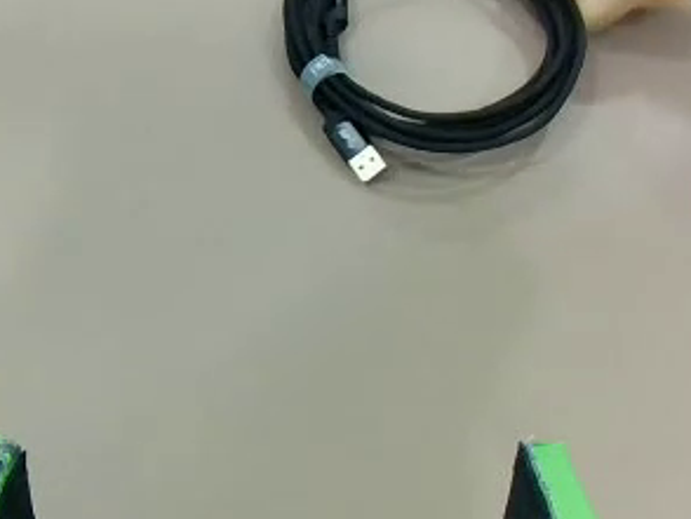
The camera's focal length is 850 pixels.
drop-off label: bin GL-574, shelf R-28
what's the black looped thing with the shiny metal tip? it's a coiled usb cable.
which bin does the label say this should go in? it should go in bin GL-574.
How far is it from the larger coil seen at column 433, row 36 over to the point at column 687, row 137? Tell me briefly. That's roughly 5.4 in.
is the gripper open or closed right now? it's open
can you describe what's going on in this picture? a black usb cable is coiled up and held with a light grey-blue band on a plain, pale surface. two green and black gripper fingertips poke in at the bottom corners, and something tan is partly visible at the top right.
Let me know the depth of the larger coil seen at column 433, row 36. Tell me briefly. Roughly 16.3 in.
